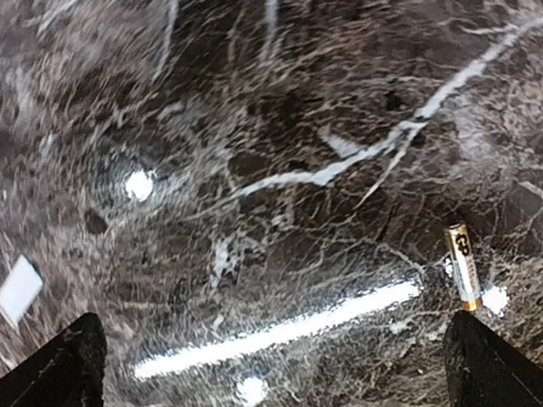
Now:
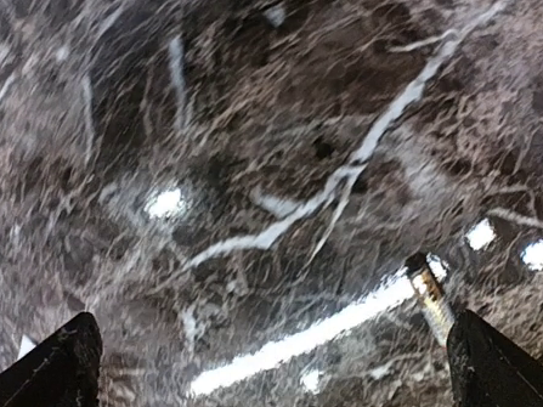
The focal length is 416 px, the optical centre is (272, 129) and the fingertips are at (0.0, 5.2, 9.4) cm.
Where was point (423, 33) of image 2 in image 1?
[491, 22]
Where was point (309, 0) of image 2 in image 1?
out of view
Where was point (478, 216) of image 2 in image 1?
[511, 186]
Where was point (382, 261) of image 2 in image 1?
[424, 213]
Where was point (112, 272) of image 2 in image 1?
[150, 193]
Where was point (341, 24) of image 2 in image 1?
[427, 1]
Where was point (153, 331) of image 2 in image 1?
[179, 260]
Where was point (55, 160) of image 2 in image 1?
[118, 73]
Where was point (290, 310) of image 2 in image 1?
[330, 251]
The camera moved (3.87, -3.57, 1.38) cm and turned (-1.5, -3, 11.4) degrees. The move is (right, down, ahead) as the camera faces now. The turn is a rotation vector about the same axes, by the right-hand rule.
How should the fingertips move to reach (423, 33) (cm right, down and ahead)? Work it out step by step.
Match in image 1: (491, 22)
Lens distortion: too large to triangulate
Depth by eye ≈ 14.6 cm
Right of the camera ≈ 5.6 cm
Down from the camera ≈ -3.6 cm
From the fingertips = (right, down, depth) - fingertips = (5.6, -3.6, 14.6) - (0.0, 5.2, 9.4) = (5.6, -8.8, 5.2) cm
Between the fingers? no
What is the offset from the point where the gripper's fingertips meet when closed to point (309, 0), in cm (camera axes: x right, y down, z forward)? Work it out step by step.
Match in image 1: out of view, so can't triangulate
Depth by eye ≈ 15.5 cm
Right of the camera ≈ 1.4 cm
Down from the camera ≈ -5.0 cm
From the fingertips = (right, down, depth) - fingertips = (1.4, -5.0, 15.5) - (0.0, 5.2, 9.4) = (1.4, -10.2, 6.1) cm
Between the fingers? no
